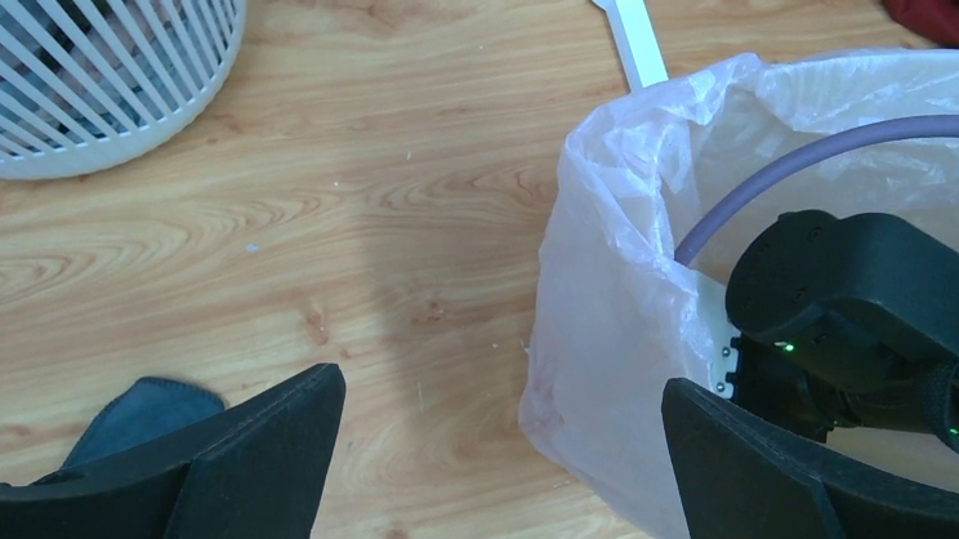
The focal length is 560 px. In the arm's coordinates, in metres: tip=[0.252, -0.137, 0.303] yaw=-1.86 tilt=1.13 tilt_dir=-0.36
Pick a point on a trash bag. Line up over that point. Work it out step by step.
Trash bag: pixel (659, 154)
Going straight down, the gripper lands at: (446, 430)
Gap right in the image ≈ 0.061 m
Gap up in the image ≈ 0.091 m
Image right, in the arm's axes = (cos(yaw), sin(yaw)) = (cos(-1.86), sin(-1.86)) = (-0.285, -0.958)
Image up, in the arm's axes = (-sin(yaw), cos(yaw)) = (0.958, -0.285)
Move = gap right × image right + gap up × image up = 0.061 × (-0.285, -0.958) + 0.091 × (0.958, -0.285) = (0.070, -0.084) m
Goal = tip + move = (0.252, -0.137) + (0.070, -0.084) = (0.322, -0.221) m
Distance to move = √(0.070² + (-0.084)²) = 0.109 m
Lined up to begin with (within 0.02 m)? 0.109 ≥ 0.02, so no
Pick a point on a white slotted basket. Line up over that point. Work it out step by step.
White slotted basket: pixel (85, 76)
Going straight down, the gripper lands at: (446, 430)
Gap right in the image ≈ -0.217 m
Gap up in the image ≈ 0.180 m
Image right, in the arm's axes = (cos(yaw), sin(yaw)) = (cos(-1.86), sin(-1.86)) = (-0.285, -0.958)
Image up, in the arm's axes = (-sin(yaw), cos(yaw)) = (0.958, -0.285)
Move = gap right × image right + gap up × image up = -0.217 × (-0.285, -0.958) + 0.180 × (0.958, -0.285) = (0.234, 0.157) m
Goal = tip + move = (0.252, -0.137) + (0.234, 0.157) = (0.486, 0.020) m
Distance to move = √(0.234² + 0.157²) = 0.282 m
Lined up to begin with (within 0.02 m)? 0.282 ≥ 0.02, so no
